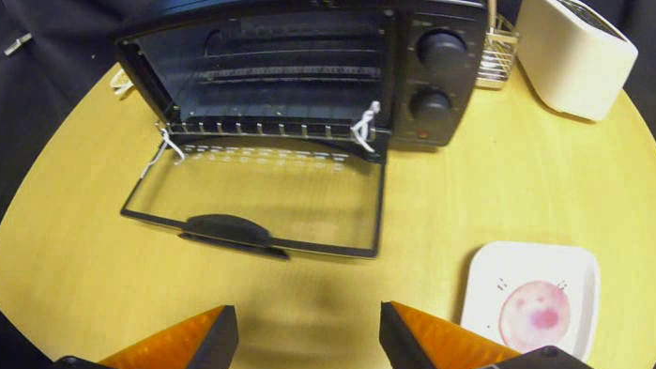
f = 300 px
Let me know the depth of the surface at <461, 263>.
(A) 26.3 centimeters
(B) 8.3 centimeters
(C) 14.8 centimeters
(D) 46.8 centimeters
A
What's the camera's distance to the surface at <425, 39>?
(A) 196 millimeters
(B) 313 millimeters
A
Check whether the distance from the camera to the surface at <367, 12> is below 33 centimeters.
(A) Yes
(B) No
A
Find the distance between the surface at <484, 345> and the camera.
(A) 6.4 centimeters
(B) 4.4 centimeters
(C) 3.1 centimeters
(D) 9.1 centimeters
D
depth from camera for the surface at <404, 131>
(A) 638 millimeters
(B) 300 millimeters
B
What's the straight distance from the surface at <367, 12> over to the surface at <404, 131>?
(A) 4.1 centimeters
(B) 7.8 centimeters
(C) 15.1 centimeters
C
